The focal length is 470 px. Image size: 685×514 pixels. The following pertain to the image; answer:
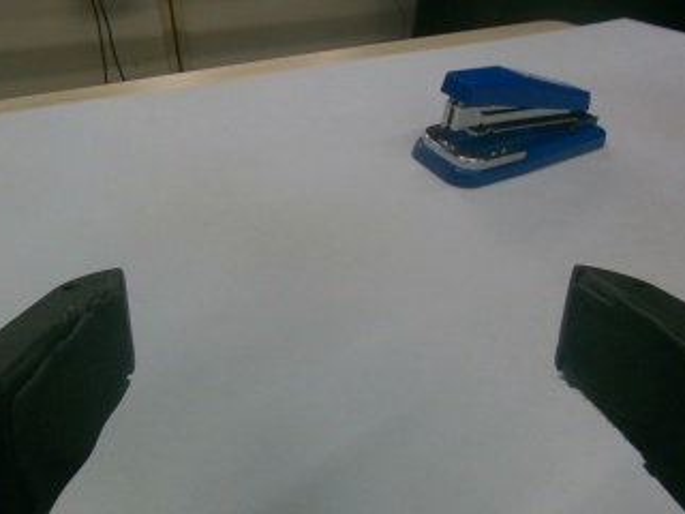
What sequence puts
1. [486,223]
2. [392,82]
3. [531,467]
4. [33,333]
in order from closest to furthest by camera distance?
[33,333] < [531,467] < [486,223] < [392,82]

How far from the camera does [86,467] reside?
0.468ft

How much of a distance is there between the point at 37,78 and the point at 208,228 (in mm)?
1279

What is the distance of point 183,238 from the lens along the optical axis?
23.4cm

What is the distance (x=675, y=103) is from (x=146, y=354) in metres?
0.452

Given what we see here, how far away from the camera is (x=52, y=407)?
0.204 ft

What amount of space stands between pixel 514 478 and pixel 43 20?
4.700ft

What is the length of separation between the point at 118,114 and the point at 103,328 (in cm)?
32.0

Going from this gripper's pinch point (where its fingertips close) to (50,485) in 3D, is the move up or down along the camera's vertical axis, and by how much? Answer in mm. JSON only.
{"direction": "down", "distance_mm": 25}

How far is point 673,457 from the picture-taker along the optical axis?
0.073 meters

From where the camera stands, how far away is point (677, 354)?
2.83 inches

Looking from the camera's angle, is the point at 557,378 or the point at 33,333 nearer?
the point at 33,333

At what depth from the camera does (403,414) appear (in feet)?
0.555

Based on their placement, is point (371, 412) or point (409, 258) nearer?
point (371, 412)

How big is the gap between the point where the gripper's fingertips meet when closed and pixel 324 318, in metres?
0.089

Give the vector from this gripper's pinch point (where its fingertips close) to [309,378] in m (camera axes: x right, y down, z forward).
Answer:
(-0.012, 0.039, 0.064)

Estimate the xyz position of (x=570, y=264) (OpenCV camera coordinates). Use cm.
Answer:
(11.2, 0.4, 24.0)

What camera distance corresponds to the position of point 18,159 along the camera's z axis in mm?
283

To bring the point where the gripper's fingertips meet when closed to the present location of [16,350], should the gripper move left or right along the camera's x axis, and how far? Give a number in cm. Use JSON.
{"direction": "left", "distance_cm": 4.3}

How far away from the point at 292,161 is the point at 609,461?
0.739ft

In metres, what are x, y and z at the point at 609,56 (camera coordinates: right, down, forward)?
(0.268, -0.203, 0.496)

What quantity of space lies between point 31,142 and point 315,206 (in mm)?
210

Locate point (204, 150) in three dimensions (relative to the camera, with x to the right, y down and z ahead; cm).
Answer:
(-9.3, -7.1, 30.6)

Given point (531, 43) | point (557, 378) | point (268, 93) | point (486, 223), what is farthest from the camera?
point (531, 43)

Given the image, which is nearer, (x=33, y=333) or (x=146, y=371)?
(x=33, y=333)

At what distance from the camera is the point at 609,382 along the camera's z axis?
84 mm

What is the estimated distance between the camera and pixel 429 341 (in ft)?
0.643
